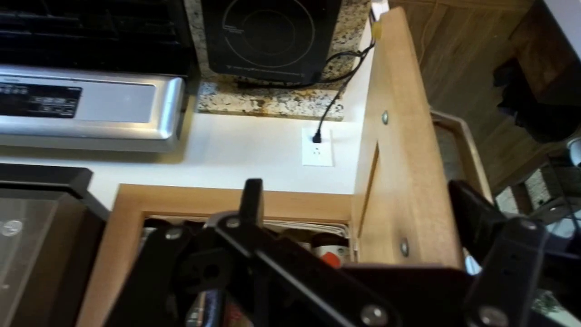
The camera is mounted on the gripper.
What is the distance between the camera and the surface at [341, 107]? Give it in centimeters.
98.0 cm

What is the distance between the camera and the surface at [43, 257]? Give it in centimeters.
34.8 cm

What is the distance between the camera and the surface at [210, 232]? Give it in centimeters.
11.6 cm

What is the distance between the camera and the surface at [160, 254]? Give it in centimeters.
9.8 cm

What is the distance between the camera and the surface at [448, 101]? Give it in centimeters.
251.6 cm

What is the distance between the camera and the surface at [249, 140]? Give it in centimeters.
91.6 cm

